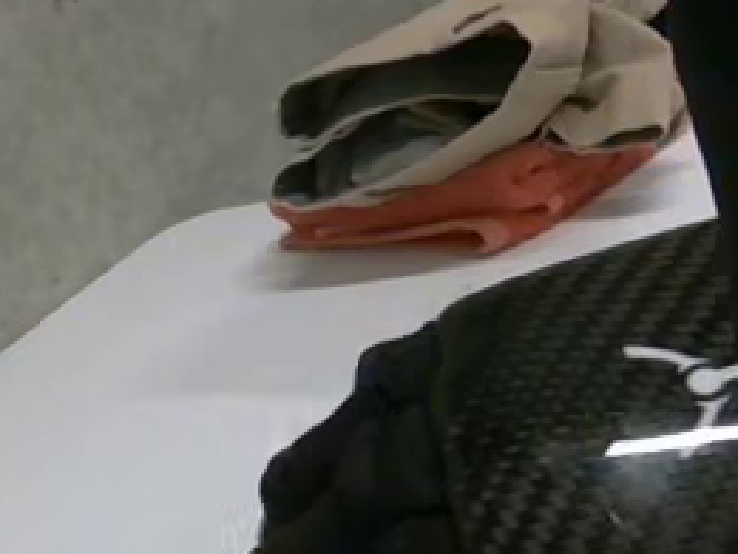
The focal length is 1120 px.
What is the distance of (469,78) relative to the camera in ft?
1.916

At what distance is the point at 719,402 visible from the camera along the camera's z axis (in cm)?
17.6

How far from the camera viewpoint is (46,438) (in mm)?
603

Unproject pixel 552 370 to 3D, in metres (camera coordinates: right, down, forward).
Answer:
(0.030, 0.016, 0.190)

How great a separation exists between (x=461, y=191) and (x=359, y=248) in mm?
109

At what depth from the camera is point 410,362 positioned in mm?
207

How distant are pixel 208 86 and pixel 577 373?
902 millimetres

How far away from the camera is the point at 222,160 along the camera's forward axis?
1054 mm

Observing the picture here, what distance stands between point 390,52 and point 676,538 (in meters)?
0.457

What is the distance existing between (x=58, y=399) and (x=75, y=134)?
0.309 meters

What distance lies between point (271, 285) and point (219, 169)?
14.46 inches

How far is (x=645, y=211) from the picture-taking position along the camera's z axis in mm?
609

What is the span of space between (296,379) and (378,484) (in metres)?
0.370

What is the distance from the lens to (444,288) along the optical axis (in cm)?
60.2

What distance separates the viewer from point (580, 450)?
0.582ft

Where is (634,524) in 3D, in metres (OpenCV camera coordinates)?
(0.038, 0.036, 0.166)

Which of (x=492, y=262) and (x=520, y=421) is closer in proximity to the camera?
(x=520, y=421)

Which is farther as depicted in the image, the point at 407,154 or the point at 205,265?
the point at 205,265

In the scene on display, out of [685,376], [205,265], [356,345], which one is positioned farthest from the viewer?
[205,265]

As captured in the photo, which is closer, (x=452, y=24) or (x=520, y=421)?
(x=520, y=421)

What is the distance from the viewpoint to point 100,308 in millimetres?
805

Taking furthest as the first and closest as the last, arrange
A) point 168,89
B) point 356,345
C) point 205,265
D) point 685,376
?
point 168,89 → point 205,265 → point 356,345 → point 685,376

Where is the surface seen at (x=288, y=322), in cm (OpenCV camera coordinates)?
(-4.7, 2.6, 63.5)
